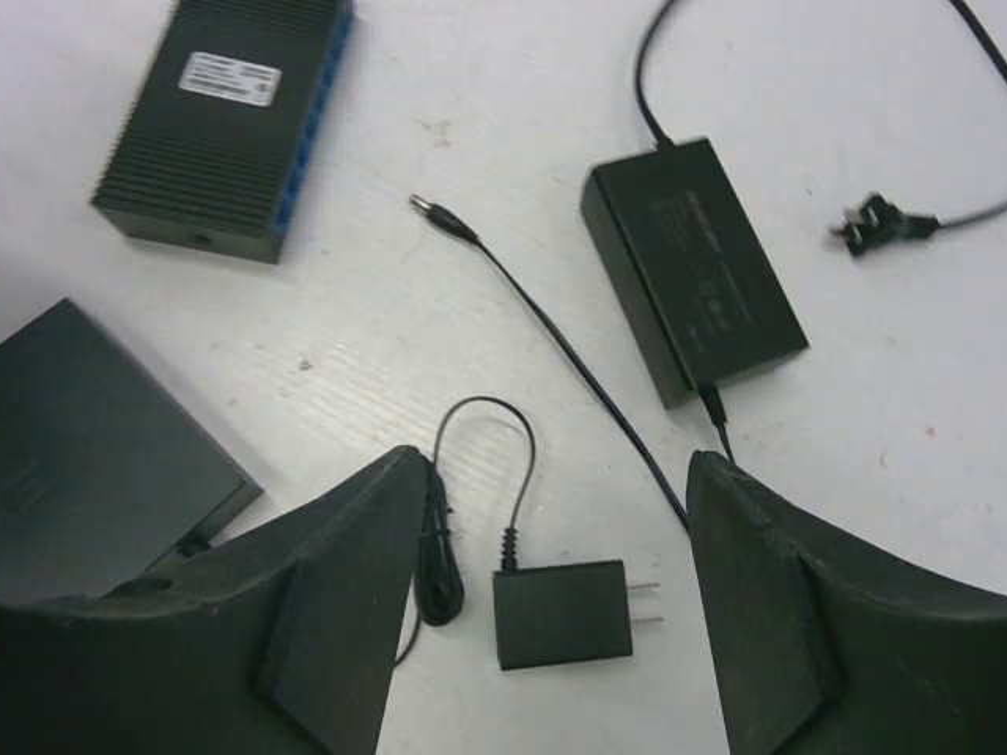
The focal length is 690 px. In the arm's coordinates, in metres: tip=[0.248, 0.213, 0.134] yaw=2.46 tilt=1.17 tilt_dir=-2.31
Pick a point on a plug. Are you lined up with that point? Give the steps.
Plug: at (880, 227)
Where the gripper would land if lowered straight down: (513, 516)
Offset right in the picture ≈ 0.168 m
Offset up in the picture ≈ 0.135 m
Picture right, in the arm's axes = (cos(yaw), sin(yaw)) = (cos(2.46), sin(2.46)) = (-0.777, 0.630)
Picture up, in the arm's axes = (-sin(yaw), cos(yaw)) = (-0.630, -0.777)
Move = offset right · picture right + offset up · picture up = 0.168 · (-0.777, 0.630) + 0.135 · (-0.630, -0.777) = (-0.216, 0.001) m
Goal = tip + move = (0.248, 0.213) + (-0.216, 0.001) = (0.032, 0.214) m
Distance to move = √((-0.216)² + 0.001²) = 0.216 m
Lined up (within 0.02 m)? 0.216 ≥ 0.02, so no
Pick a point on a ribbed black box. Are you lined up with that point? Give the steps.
Ribbed black box: at (208, 164)
Where the gripper would land if lowered straight down: (513, 516)
Offset right in the picture ≈ -0.128 m
Offset up in the picture ≈ 0.134 m
Picture right, in the arm's axes = (cos(yaw), sin(yaw)) = (cos(2.46), sin(2.46)) = (-0.777, 0.630)
Picture up, in the arm's axes = (-sin(yaw), cos(yaw)) = (-0.630, -0.777)
Move = offset right · picture right + offset up · picture up = -0.128 · (-0.777, 0.630) + 0.134 · (-0.630, -0.777) = (0.015, -0.185) m
Goal = tip + move = (0.248, 0.213) + (0.015, -0.185) = (0.263, 0.028) m
Distance to move = √(0.015² + (-0.185)²) = 0.186 m
Lined up (within 0.02 m)? 0.186 ≥ 0.02, so no
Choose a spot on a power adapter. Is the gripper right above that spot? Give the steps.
Power adapter: at (713, 323)
Where the gripper would land if lowered straight down: (513, 516)
Offset right in the picture ≈ 0.075 m
Offset up in the picture ≈ 0.074 m
Picture right, in the arm's axes = (cos(yaw), sin(yaw)) = (cos(2.46), sin(2.46)) = (-0.777, 0.630)
Picture up, in the arm's axes = (-sin(yaw), cos(yaw)) = (-0.630, -0.777)
Move = offset right · picture right + offset up · picture up = 0.075 · (-0.777, 0.630) + 0.074 · (-0.630, -0.777) = (-0.105, -0.010) m
Goal = tip + move = (0.248, 0.213) + (-0.105, -0.010) = (0.143, 0.203) m
Distance to move = √((-0.105)² + (-0.010)²) = 0.105 m
Lined up (within 0.02 m)? 0.105 ≥ 0.02, so no
